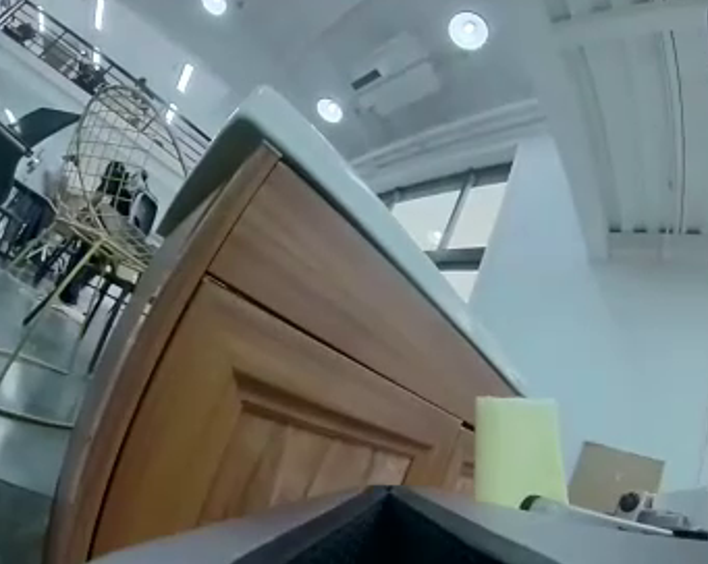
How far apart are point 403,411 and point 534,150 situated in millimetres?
4727

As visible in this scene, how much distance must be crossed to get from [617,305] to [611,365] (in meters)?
0.545

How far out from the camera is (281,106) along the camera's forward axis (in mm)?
155

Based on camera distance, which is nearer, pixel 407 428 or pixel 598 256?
pixel 407 428

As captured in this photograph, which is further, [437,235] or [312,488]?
[437,235]

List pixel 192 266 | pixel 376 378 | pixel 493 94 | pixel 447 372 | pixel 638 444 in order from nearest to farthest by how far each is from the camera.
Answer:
pixel 192 266
pixel 376 378
pixel 447 372
pixel 638 444
pixel 493 94

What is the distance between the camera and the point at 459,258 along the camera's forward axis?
13.237 feet

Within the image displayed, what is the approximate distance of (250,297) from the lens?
0.154m

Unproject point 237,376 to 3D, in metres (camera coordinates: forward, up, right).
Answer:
(0.149, -0.046, -0.059)

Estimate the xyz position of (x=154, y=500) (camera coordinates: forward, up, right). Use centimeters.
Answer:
(11.5, -10.0, -9.9)

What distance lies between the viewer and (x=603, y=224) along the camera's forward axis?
210.3 centimetres

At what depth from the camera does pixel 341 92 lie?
542.1 cm

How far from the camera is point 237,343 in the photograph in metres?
0.150

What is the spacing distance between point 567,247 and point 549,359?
119.5 cm

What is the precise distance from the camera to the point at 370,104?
5.393m

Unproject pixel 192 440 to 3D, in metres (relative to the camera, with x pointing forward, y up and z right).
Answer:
(0.131, -0.074, -0.080)

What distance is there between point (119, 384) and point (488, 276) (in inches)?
136.19

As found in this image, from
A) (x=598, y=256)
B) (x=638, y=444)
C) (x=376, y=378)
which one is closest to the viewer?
(x=376, y=378)

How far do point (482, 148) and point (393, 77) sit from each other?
1.835 metres

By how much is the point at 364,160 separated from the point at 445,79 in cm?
213.9

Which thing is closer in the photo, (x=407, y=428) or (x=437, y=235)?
(x=407, y=428)

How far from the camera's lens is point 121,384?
0.370 ft

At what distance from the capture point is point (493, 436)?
0.146 m
